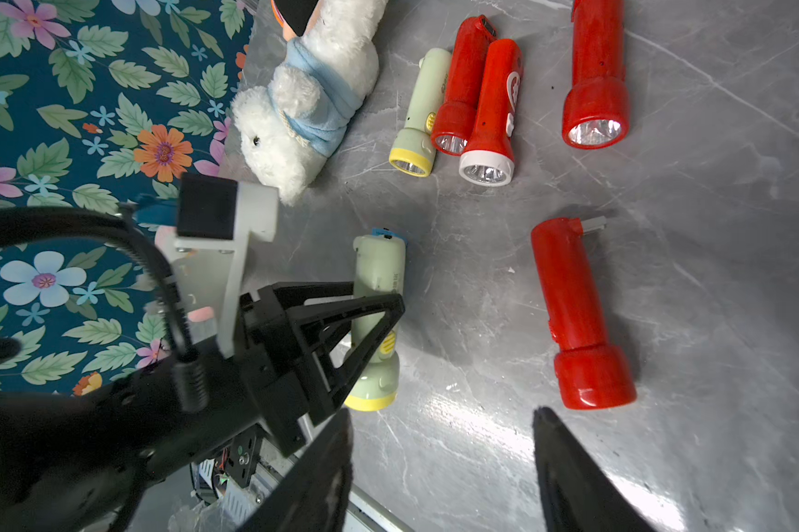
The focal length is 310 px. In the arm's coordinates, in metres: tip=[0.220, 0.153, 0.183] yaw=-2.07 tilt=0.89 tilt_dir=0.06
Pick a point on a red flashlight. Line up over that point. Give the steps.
Red flashlight: pixel (594, 375)
Spot straight below the gripper: (553, 377)
Offset right in the image ≈ 0.026 m
Offset up in the image ≈ 0.003 m
Image right, in the arm's axes = (cos(yaw), sin(yaw)) = (cos(-2.07), sin(-2.07)) = (-0.479, -0.878)
Image up, in the arm's axes = (-sin(yaw), cos(yaw)) = (0.878, -0.479)
Move = offset right * image right + offset up * image up = 0.026 * (-0.479, -0.878) + 0.003 * (0.878, -0.479) = (-0.010, -0.024) m
Target = tip + move = (0.220, 0.153) + (-0.010, -0.024) = (0.210, 0.129) m
Length of the move = sqrt((-0.010)^2 + (-0.024)^2) = 0.026 m
Lined up already (within 0.02 m)? 0.026 >= 0.02, so no
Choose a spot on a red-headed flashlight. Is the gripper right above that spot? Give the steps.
Red-headed flashlight: pixel (455, 118)
Spot straight below the gripper: (553, 377)
Offset right in the image ≈ -0.063 m
Offset up in the image ≈ 0.204 m
Image right, in the arm's axes = (cos(yaw), sin(yaw)) = (cos(-2.07), sin(-2.07)) = (-0.479, -0.878)
Image up, in the arm's axes = (-sin(yaw), cos(yaw)) = (0.878, -0.479)
Move = offset right * image right + offset up * image up = -0.063 * (-0.479, -0.878) + 0.204 * (0.878, -0.479) = (0.209, -0.042) m
Target = tip + move = (0.220, 0.153) + (0.209, -0.042) = (0.429, 0.111) m
Length of the move = sqrt(0.209^2 + (-0.042)^2) = 0.213 m
Lined up (within 0.02 m)? 0.213 >= 0.02, so no
